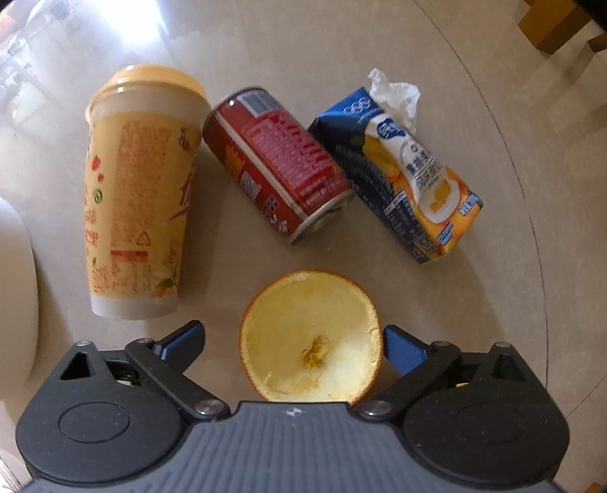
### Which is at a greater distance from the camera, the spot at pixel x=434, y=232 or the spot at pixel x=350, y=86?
spot at pixel x=350, y=86

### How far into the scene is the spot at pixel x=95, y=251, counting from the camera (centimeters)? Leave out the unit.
12.3

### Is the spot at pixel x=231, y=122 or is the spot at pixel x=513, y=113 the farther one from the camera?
spot at pixel x=513, y=113

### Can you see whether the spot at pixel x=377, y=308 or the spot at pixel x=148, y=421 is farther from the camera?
spot at pixel x=377, y=308

